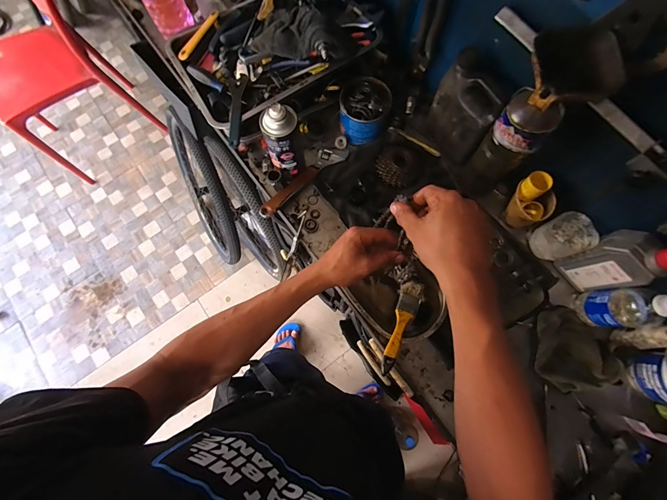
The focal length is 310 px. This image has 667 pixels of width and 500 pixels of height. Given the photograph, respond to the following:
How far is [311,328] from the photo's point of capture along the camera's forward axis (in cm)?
141.0

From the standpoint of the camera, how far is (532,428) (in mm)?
533

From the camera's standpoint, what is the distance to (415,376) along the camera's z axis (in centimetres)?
55.9

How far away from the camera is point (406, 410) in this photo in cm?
129.3

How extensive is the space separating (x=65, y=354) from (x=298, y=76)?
1643mm

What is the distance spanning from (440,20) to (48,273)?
74.59 inches

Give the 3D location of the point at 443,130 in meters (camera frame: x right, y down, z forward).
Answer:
(0.221, -0.239, 0.622)

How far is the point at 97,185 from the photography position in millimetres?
1630

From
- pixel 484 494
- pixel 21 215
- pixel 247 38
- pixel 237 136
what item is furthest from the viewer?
pixel 21 215

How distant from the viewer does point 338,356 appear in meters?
1.377

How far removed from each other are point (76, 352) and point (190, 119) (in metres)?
1.240

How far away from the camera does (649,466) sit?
1.642ft

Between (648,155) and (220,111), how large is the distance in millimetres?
675

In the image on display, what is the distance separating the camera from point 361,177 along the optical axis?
2.179 ft

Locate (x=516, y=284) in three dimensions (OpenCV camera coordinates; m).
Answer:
(0.352, 0.066, 0.596)

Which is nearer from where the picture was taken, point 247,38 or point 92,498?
point 92,498

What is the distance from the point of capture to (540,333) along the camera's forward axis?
56.9 cm

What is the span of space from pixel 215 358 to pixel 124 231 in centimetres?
148.0

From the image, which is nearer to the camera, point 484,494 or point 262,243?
point 484,494

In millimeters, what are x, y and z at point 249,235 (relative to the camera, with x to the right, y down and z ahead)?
(-393, -70, 1462)

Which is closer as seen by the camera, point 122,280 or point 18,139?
point 122,280

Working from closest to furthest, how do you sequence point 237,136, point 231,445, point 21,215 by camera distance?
point 231,445, point 237,136, point 21,215

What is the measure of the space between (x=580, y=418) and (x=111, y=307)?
1.729 metres
